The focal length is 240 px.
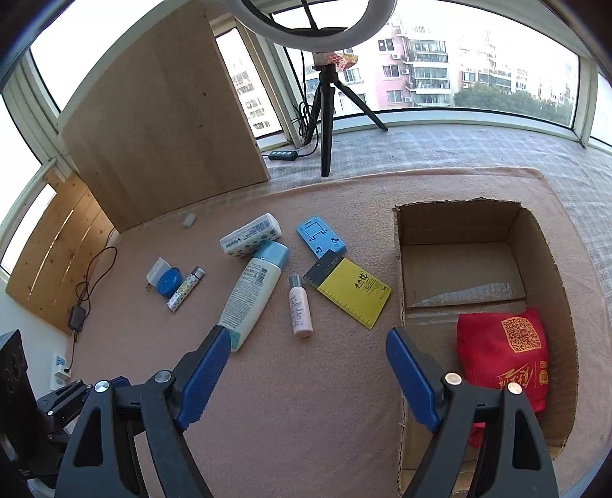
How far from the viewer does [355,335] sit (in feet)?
0.755

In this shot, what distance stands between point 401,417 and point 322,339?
0.115 m

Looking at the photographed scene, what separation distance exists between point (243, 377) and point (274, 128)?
0.505m

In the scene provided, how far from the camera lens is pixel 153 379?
0.208ft

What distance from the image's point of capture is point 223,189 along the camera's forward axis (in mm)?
448

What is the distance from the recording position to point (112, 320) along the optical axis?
367 mm

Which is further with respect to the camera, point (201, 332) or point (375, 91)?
point (375, 91)

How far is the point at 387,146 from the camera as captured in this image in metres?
0.389

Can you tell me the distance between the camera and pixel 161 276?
1.159 feet

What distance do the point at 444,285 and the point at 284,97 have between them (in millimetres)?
421

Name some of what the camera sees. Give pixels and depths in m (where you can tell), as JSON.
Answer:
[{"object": "box", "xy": [536, 245]}, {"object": "small bottle", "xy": [300, 307], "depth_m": 0.245}]

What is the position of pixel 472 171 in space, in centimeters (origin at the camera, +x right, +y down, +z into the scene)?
(27.3, -15.5, 29.5)

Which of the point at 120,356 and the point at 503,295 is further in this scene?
the point at 120,356

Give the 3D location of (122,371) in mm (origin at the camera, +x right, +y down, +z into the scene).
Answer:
(-325, 186, 289)

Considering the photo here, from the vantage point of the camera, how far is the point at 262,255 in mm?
287

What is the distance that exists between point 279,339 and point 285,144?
1.394 feet

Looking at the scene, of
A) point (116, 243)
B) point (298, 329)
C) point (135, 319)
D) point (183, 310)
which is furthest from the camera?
point (116, 243)

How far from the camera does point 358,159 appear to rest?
388 mm
